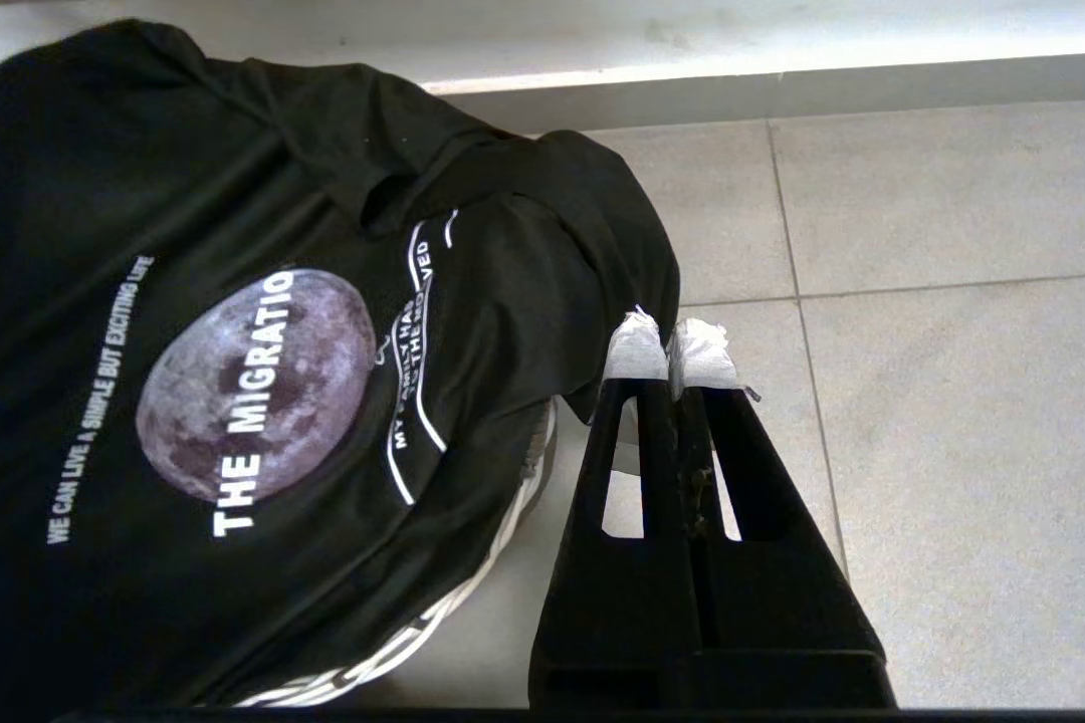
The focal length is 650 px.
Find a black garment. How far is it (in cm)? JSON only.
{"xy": [226, 209], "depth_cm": 36.6}
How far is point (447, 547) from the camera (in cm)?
28.2
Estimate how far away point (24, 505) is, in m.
0.31
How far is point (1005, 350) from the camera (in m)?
0.66
